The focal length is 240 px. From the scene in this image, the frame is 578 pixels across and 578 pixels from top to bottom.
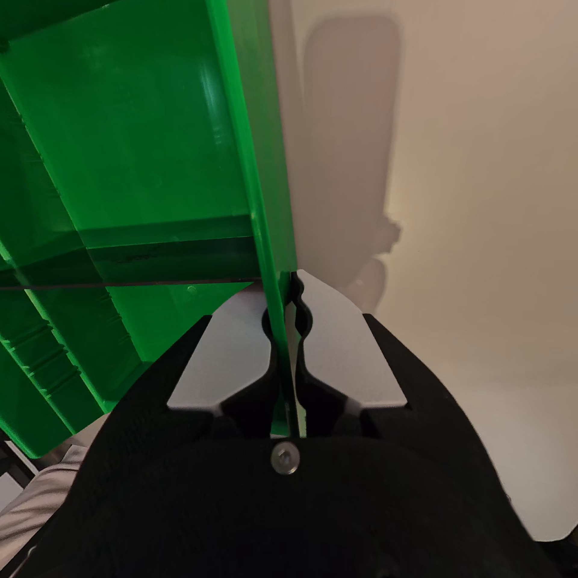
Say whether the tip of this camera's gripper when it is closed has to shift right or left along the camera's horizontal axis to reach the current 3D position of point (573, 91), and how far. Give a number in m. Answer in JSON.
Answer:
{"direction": "right", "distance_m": 0.132}

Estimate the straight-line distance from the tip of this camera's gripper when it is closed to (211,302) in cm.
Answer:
8.1

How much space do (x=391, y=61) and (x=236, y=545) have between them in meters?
0.183

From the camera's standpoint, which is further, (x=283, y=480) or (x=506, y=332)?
(x=506, y=332)

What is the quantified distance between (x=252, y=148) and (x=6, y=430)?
0.247 m

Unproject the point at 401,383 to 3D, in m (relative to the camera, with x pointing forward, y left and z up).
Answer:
(0.069, -0.032, -0.027)

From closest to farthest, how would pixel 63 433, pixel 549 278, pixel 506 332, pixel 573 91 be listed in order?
pixel 573 91 → pixel 549 278 → pixel 506 332 → pixel 63 433

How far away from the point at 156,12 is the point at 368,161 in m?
0.134

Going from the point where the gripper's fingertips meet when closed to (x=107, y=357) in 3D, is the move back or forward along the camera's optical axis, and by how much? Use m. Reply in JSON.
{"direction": "forward", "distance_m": 0.070}

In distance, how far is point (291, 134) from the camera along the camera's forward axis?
142 millimetres

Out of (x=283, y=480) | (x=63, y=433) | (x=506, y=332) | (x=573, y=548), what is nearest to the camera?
(x=283, y=480)

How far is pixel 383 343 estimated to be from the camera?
0.272 feet

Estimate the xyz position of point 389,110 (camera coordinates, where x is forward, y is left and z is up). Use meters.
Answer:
(0.128, -0.053, 0.094)

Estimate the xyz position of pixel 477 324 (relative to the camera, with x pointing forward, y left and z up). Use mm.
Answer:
(170, -132, -25)

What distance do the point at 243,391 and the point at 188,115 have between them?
0.513 ft

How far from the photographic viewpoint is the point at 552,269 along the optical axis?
0.145 meters

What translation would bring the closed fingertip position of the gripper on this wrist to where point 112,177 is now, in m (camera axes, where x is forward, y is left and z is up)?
(0.021, 0.119, 0.069)

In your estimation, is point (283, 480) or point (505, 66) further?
point (505, 66)

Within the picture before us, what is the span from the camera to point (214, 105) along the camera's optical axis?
137 mm

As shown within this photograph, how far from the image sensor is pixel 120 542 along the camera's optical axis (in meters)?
0.040

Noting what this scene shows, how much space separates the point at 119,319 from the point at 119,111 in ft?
0.535

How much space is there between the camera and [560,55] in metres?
0.107

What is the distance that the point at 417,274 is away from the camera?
163 mm

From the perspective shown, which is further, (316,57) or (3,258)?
(3,258)

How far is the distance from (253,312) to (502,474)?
303 mm

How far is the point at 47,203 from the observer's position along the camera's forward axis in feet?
0.570

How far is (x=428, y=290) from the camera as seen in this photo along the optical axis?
0.547 ft
